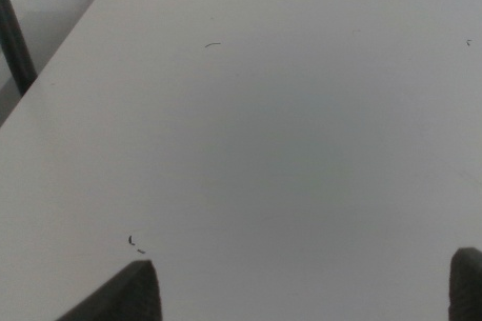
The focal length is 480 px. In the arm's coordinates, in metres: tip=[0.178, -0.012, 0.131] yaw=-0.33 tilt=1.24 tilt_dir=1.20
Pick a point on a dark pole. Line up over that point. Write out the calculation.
Dark pole: at (4, 35)
Spot straight below the gripper: below the image
Offset right in the image ≈ -0.225 m
Offset up in the image ≈ 0.292 m
Image right, in the arm's axes = (cos(yaw), sin(yaw)) = (cos(-0.33), sin(-0.33)) = (0.946, -0.324)
Image up, in the arm's axes = (-sin(yaw), cos(yaw)) = (0.324, 0.946)
Move = offset right × image right + offset up × image up = -0.225 × (0.946, -0.324) + 0.292 × (0.324, 0.946) = (-0.118, 0.349) m
New position = tip + move = (0.178, -0.012) + (-0.118, 0.349) = (0.060, 0.337) m
Distance to move = √((-0.118)² + 0.349²) = 0.368 m
Lined up before the move (within 0.02 m)? 0.368 ≥ 0.02, so no
